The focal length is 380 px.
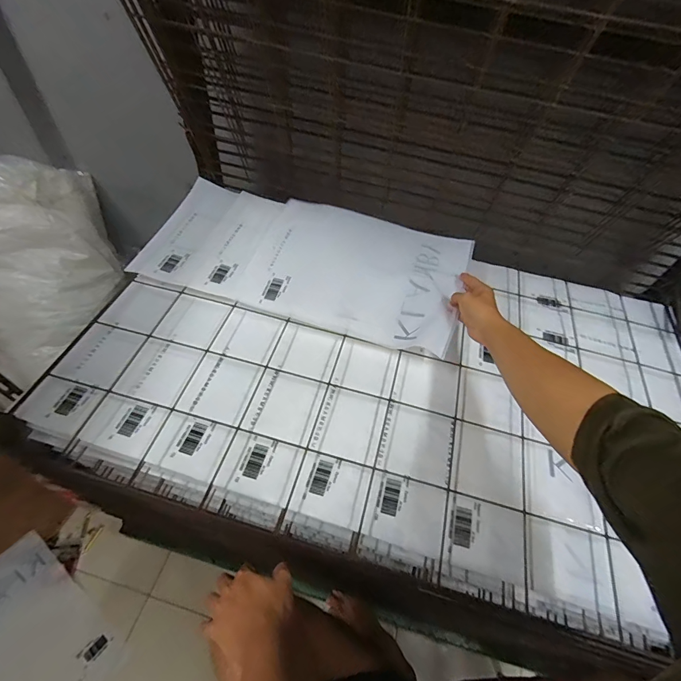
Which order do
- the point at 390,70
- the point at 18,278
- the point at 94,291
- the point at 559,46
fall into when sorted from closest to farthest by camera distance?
the point at 559,46
the point at 390,70
the point at 18,278
the point at 94,291

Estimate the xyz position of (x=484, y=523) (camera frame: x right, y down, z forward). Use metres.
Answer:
(0.187, 0.238, 0.491)

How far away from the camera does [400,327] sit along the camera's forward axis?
0.641m

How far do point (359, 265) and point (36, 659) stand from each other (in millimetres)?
1087

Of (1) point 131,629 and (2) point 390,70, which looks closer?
(2) point 390,70

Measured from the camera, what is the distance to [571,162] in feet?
2.038

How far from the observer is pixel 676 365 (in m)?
0.675

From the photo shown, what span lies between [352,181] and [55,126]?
89.0 cm

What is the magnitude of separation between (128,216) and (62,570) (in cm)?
99.1

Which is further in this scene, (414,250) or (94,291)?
(94,291)

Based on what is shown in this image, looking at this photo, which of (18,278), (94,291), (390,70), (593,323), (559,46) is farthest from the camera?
(94,291)

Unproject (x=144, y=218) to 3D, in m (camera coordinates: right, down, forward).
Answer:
(-0.635, -0.395, 1.225)

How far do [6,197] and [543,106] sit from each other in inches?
43.89

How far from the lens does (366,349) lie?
634mm

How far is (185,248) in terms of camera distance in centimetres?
73.6

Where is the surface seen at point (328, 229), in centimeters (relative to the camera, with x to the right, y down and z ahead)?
(-2.4, -21.4, 72.6)

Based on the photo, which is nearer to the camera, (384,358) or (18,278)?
(384,358)

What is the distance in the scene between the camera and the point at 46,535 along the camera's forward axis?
2.938 ft

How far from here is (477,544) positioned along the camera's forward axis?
480mm

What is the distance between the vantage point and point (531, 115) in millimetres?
573

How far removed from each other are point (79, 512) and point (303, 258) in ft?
2.842

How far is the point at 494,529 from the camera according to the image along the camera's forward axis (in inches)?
19.17

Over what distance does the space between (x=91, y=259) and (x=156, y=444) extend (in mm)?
695
